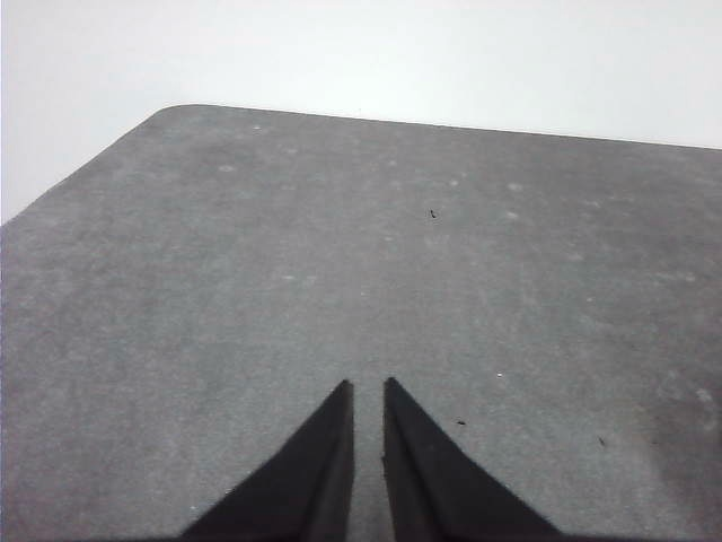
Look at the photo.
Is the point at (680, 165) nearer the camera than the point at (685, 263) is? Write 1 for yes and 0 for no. 0
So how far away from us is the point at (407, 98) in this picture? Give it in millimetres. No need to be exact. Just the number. 684
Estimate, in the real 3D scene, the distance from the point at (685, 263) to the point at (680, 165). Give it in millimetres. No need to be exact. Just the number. 272
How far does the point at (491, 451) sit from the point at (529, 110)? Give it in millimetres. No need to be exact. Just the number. 552
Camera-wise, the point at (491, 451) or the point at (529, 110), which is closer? point at (491, 451)
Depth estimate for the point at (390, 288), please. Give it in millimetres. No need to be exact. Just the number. 369
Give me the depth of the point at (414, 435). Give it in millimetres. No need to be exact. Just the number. 92
